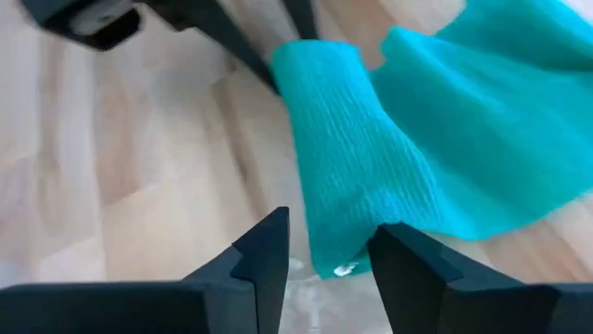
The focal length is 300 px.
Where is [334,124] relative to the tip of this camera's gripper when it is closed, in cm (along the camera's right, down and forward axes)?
(0.2, -3.5, 0.7)

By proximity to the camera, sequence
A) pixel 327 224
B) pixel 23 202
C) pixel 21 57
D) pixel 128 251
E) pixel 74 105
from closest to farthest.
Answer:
1. pixel 327 224
2. pixel 128 251
3. pixel 23 202
4. pixel 74 105
5. pixel 21 57

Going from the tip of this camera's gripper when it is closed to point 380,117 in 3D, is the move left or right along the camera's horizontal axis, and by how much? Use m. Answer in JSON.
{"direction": "right", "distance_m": 0.019}

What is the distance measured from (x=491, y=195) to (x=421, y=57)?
0.067 m

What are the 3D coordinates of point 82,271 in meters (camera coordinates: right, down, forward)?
(-0.124, 0.059, 0.168)

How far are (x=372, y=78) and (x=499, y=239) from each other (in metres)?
0.092

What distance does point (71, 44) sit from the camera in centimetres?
24.2

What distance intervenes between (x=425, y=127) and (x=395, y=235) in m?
0.070

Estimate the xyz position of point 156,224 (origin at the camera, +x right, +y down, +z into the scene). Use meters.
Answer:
(-0.081, 0.032, 0.166)

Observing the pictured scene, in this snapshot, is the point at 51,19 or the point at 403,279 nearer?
the point at 403,279

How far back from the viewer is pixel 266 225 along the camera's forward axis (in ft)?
0.290

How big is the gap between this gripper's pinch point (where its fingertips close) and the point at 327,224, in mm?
6

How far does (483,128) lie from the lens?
122 millimetres

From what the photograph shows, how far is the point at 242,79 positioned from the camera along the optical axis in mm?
185

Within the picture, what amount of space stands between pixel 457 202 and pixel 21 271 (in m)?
0.242

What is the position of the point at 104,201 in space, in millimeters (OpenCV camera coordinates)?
(-120, 21, 180)

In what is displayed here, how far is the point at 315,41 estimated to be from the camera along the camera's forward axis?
0.140 meters

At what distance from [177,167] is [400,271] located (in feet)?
0.464

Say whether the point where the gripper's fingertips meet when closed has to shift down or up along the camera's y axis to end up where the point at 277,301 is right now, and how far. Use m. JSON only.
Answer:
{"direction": "down", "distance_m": 0.018}

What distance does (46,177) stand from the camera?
19.9 cm

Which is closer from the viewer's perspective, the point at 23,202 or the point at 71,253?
the point at 71,253

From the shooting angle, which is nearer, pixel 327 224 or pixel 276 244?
pixel 276 244

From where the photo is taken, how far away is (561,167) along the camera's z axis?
0.113 meters

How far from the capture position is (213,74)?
192mm

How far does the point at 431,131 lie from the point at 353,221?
6.2 cm

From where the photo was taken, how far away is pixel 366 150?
0.108 meters

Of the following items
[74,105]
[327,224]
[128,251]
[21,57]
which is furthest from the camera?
[21,57]
